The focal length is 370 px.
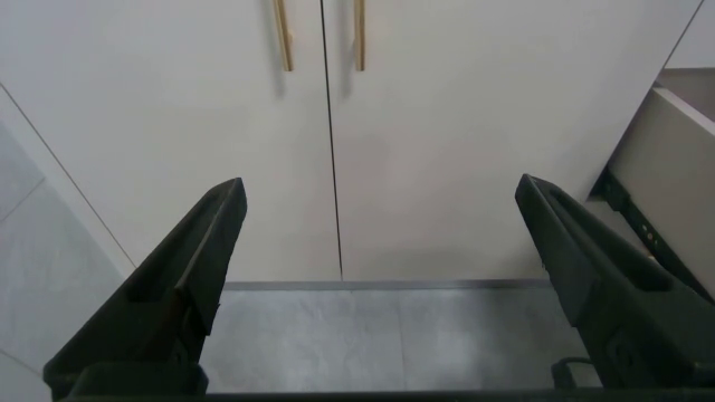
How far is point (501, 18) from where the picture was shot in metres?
0.41

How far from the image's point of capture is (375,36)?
0.42 m

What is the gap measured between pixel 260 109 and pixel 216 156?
0.11 meters

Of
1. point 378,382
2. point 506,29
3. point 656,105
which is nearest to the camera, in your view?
point 506,29

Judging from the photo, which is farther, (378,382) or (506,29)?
(378,382)

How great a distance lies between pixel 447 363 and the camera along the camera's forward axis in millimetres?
754

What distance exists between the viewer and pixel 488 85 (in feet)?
1.51

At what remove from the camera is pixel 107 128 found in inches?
19.50

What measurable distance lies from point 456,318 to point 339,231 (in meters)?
0.37

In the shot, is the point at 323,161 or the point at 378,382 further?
the point at 378,382

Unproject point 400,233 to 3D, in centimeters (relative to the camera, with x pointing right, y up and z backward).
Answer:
(8.1, -5.3, -65.8)

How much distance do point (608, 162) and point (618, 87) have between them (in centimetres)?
15.8

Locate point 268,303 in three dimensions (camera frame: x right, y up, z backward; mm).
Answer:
(-202, -231, -854)

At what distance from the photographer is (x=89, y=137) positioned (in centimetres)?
50.5

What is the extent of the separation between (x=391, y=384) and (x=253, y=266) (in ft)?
1.18

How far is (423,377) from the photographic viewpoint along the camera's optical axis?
73.2 cm

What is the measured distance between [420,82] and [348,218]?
10.36 inches

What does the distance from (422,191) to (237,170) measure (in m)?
0.29

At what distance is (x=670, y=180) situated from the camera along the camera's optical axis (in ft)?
1.53

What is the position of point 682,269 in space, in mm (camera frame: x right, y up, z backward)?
(410, -82, -454)

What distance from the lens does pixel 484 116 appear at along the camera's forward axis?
49.4 centimetres

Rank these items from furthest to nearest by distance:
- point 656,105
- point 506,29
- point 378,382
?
1. point 378,382
2. point 656,105
3. point 506,29

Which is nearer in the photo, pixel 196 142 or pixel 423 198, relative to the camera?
pixel 196 142
